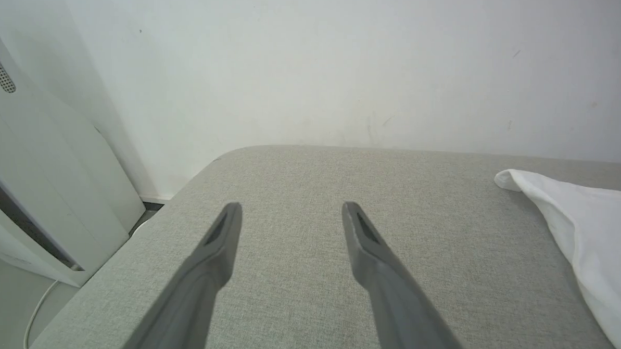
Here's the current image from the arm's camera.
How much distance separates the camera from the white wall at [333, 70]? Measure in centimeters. 51.3
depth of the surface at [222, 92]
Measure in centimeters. 59.8
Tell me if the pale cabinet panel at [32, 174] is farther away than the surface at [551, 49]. Yes.
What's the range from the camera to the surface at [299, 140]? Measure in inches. 24.7
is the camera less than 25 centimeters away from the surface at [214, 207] No.
